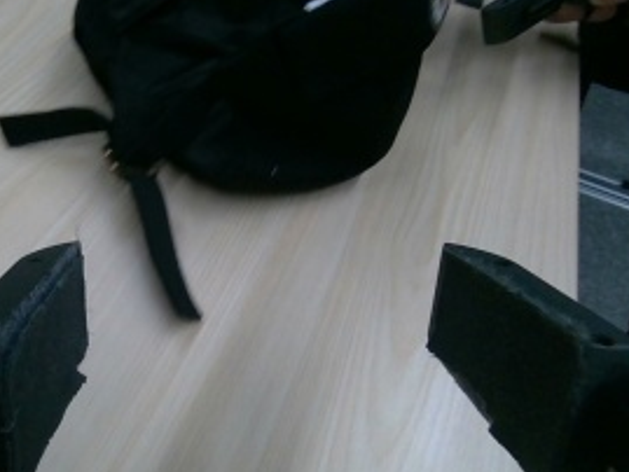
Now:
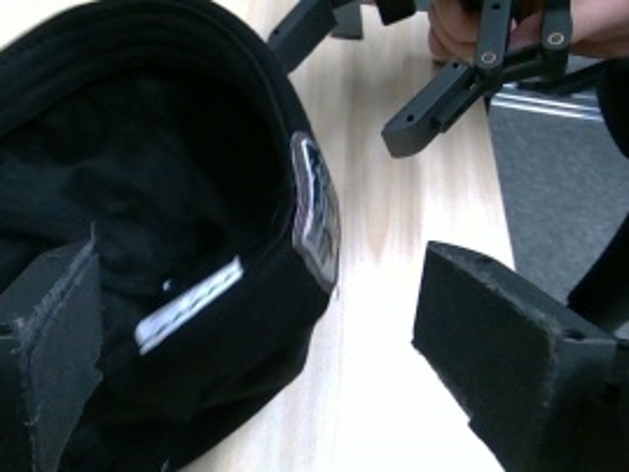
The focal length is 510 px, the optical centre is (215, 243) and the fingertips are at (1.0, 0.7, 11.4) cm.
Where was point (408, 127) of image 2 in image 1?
[502, 7]
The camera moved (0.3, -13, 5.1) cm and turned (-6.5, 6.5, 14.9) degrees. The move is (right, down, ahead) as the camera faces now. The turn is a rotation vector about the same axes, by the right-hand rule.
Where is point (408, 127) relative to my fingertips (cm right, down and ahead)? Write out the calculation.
Same point in image 1: (502, 7)
Lens distortion: small
With the camera's turn undone = (502, 7) rotated by (6.5, -6.5, -14.9) degrees = (370, -114)
Disparity in y = -114 - 127 = -241 px
Pixels from centre = -114 - 243 = -357 px
Depth = (focal length * move down - pixels from centre * move ahead) / disparity = (510 * (-13) - (-357) * 5.1) / (-241) = (-6630 - (-1820.7)) / (-241) = -4809.3 / (-241) = 20.0 cm
Right of the camera = (x - centre x) * depth / focal length = (408 - 215) * 20.0 / 510 = 7.6 cm
Down from the camera = (y - centre y) * depth / focal length = (127 - 243) * 20.0 / 510 = -4.5 cm
From the fingertips = (right, down, depth) - fingertips = (7.6, -4.5, 20.0) - (1.0, 0.7, 11.4) = (6.6, -5.2, 8.6) cm
Would closing now pinch that exact spot? no
